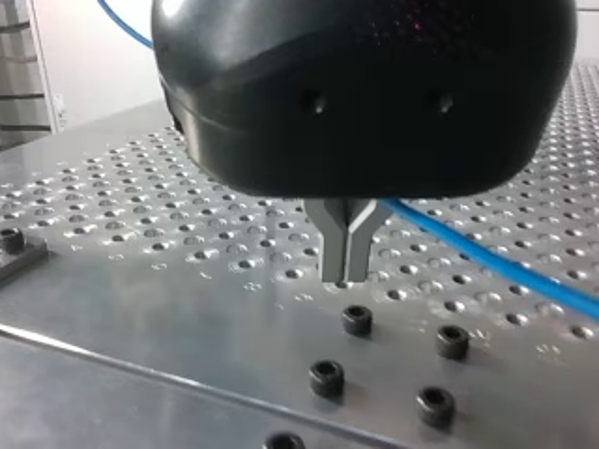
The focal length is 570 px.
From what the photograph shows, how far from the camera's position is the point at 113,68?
5.032 ft

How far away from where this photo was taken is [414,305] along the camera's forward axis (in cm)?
19.6

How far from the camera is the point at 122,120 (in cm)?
42.3

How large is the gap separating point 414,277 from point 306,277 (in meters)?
0.041

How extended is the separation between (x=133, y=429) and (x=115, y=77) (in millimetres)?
1535

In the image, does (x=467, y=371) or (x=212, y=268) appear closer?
(x=467, y=371)

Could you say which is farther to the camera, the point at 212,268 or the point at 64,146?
the point at 64,146

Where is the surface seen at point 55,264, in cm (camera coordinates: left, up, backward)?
(9.5, -1.6, -22.1)

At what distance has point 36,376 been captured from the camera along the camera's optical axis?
16.1 centimetres

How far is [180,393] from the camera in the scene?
155mm

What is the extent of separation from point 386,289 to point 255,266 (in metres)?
0.052

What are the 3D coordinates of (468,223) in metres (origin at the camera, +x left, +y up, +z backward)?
(-0.078, 0.000, -0.260)

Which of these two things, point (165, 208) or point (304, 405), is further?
point (165, 208)

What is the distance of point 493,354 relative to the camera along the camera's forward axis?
172mm

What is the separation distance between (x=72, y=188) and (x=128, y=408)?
18.0 cm

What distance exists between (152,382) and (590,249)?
0.597ft

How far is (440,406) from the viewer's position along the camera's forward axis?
14.3 cm

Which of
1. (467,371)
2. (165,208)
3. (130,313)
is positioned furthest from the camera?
(165,208)

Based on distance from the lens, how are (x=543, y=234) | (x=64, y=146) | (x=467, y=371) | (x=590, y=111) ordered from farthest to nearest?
(x=590, y=111) > (x=64, y=146) > (x=543, y=234) > (x=467, y=371)

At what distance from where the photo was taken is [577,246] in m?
0.239

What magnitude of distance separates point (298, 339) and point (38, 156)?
23.9cm

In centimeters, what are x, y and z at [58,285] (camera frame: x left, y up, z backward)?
(8.8, -2.2, -20.8)

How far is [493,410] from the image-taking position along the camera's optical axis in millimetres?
150
